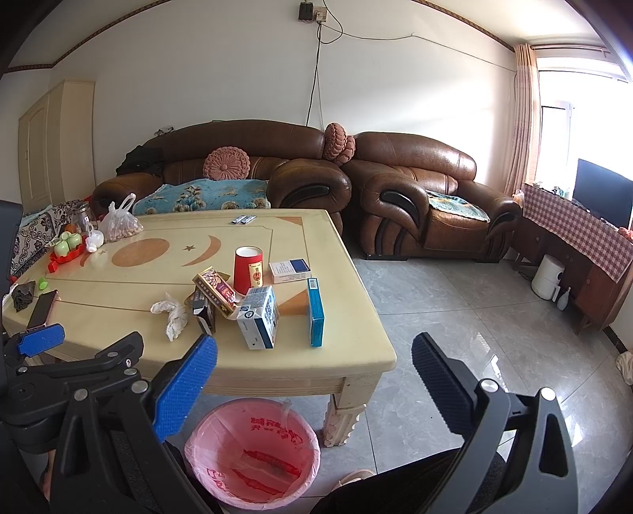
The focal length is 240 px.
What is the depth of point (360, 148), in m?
1.852
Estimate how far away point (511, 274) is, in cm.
160.1
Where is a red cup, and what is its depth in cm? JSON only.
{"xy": [247, 272], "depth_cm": 44.4}
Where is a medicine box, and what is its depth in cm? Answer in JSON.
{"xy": [258, 316], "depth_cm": 32.5}
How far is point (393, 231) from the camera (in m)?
1.528
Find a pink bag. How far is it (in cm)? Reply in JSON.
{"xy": [251, 452], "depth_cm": 53.5}
